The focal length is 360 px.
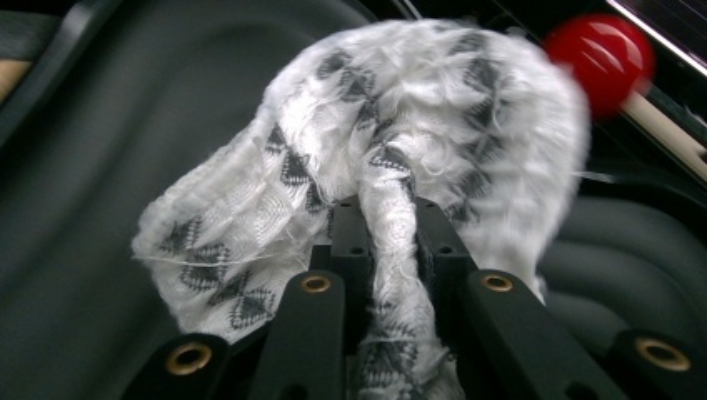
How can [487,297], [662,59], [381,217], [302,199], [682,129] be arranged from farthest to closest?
[662,59] > [682,129] > [302,199] > [381,217] > [487,297]

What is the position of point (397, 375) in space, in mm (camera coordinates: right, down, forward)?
(9, 35, 72)

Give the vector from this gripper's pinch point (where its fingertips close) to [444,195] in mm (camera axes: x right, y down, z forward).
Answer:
(21, -8, 8)

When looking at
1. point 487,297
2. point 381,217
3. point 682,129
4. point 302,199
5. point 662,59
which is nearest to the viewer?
point 487,297

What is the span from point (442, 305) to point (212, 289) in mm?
67

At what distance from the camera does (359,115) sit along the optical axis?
0.12 metres

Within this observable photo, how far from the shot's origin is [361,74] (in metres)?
0.12

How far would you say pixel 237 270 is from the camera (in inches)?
4.27

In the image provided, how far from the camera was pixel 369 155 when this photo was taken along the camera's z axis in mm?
111

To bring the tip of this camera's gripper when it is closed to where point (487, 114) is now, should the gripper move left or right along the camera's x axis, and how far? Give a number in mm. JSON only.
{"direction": "right", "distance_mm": 35}

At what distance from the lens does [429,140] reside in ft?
0.39

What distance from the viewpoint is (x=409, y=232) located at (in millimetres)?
89

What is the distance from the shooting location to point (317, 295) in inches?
2.64

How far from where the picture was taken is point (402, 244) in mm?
87

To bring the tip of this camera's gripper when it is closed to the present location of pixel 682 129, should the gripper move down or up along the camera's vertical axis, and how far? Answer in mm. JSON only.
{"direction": "up", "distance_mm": 196}

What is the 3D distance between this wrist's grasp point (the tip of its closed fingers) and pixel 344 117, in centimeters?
3.7

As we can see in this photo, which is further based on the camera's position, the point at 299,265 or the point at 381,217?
the point at 299,265

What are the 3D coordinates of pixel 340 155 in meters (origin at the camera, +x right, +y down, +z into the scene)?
(-0.004, -0.015, 0.120)

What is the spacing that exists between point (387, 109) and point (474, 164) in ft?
0.11

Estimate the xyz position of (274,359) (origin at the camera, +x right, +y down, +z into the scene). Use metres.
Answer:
(-0.011, 0.023, 0.052)

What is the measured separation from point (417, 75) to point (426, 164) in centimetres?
3.0

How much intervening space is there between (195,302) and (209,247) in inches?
0.64

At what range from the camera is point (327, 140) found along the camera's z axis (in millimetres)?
118

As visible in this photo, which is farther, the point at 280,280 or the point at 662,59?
the point at 662,59

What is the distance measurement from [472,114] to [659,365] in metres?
0.09

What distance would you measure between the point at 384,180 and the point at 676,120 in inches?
49.65

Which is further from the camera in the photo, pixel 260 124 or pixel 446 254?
pixel 260 124
